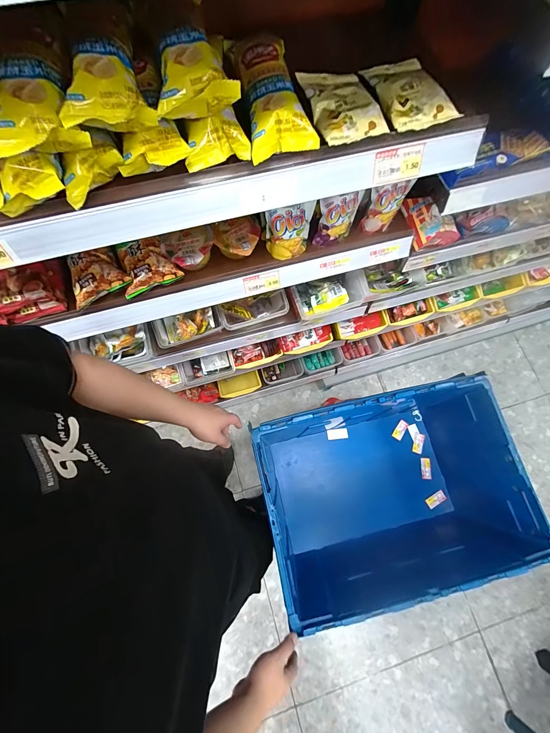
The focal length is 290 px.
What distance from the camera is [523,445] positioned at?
144.4 centimetres

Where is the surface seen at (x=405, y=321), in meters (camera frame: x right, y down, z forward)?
(0.470, -0.162, 1.063)

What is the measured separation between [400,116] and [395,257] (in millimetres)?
259

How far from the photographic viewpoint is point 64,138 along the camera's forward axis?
276 mm

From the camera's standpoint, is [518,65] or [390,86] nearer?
[390,86]

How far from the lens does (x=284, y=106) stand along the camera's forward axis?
325 mm

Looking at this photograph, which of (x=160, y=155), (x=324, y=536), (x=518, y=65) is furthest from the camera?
(x=324, y=536)

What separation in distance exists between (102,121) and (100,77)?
3.2 centimetres

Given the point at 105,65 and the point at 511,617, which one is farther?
the point at 511,617

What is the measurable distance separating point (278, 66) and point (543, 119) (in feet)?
1.752

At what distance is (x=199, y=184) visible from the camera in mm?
348

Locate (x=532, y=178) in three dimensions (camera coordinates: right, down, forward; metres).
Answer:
(0.453, -0.331, 0.519)

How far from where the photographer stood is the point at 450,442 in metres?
0.899

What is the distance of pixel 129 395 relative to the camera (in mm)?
427

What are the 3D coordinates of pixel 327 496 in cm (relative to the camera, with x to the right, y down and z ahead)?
(16.1, 39.5, 89.7)

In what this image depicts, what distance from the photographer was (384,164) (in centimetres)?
39.4

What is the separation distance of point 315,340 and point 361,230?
44.6 centimetres

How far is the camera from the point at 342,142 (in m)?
0.370

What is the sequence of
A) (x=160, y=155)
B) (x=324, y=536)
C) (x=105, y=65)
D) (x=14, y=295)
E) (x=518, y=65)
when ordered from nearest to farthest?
(x=105, y=65), (x=160, y=155), (x=14, y=295), (x=518, y=65), (x=324, y=536)

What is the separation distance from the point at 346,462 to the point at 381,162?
79.7 cm

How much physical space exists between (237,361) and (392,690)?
54.96 inches

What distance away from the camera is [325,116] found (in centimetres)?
38.0
